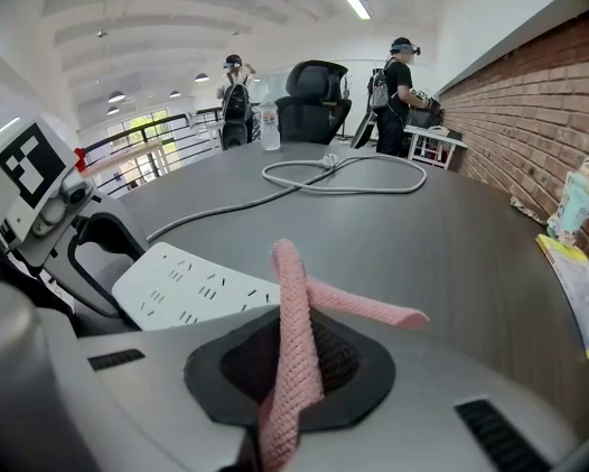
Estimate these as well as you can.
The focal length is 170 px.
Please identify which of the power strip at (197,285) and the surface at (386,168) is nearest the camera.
The power strip at (197,285).
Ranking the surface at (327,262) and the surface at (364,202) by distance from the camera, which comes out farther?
The surface at (364,202).
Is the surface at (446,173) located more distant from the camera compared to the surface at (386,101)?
No.
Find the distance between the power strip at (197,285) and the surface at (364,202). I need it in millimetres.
271 millimeters.
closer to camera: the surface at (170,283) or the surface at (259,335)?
The surface at (259,335).
